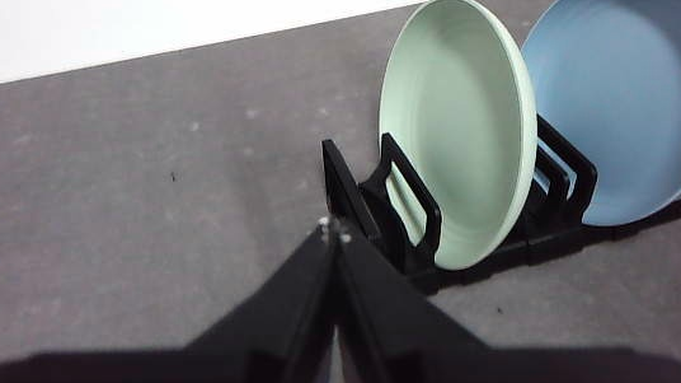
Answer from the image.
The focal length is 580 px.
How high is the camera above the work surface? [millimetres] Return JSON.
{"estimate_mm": 364}
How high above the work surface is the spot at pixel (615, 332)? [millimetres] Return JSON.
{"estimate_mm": 0}
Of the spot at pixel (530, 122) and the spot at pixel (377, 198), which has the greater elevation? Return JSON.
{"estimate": "spot at pixel (530, 122)"}
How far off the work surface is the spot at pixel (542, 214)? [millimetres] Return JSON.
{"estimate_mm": 24}
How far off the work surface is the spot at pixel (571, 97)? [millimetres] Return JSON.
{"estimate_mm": 64}
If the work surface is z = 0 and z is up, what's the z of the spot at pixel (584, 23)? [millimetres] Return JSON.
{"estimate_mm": 119}
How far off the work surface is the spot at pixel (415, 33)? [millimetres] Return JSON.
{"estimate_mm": 138}
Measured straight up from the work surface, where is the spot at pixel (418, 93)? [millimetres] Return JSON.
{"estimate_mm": 87}
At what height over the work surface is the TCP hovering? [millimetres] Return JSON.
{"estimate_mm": 263}
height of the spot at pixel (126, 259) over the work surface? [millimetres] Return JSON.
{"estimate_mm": 0}
